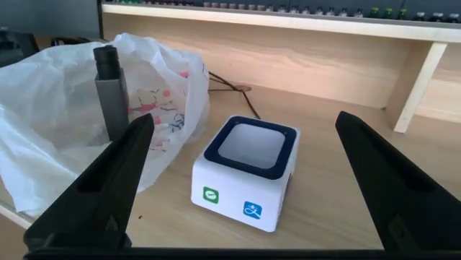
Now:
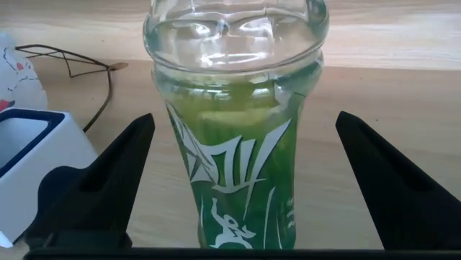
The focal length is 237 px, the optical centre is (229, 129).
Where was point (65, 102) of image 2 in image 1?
[216, 113]
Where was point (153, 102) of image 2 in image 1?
[302, 127]
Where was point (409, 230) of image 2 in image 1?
on the gripper
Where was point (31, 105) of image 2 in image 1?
[205, 112]
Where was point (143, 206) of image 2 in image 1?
[361, 217]
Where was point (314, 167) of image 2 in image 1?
out of view
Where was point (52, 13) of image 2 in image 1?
[194, 36]
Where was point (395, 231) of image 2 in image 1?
on the gripper
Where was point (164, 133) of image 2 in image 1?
[333, 156]
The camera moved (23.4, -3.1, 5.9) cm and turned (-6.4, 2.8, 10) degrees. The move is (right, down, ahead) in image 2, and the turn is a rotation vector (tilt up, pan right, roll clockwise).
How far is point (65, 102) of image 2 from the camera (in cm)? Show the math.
Same point in image 1: (216, 113)
Lens distortion: small
Without the rotation = (216, 113) rotated by (6.4, -2.8, -10) degrees = (199, 90)
Parallax in x = 199 − 65 = 134 px
Pixels from centre = 199 − 229 = -30 px
Depth = (focal length × move right − pixels from centre × move ahead) / parallax = (237 × 23.4 − (-30) × 5.9) / 134 = (5545.8 − (-177)) / 134 = 5722.8 / 134 = 42.7 cm
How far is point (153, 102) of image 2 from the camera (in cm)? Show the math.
Same point in image 1: (302, 127)
Lens distortion: small
Without the rotation = (302, 127) rotated by (6.4, -2.8, -10) degrees = (286, 89)
Parallax in x = 286 − 153 = 133 px
Pixels from centre = 286 − 229 = 57 px
Depth = (focal length × move right − pixels from centre × move ahead) / parallax = (237 × 23.4 − 57 × 5.9) / 133 = (5545.8 − 336.3) / 133 = 5209.5 / 133 = 39.2 cm
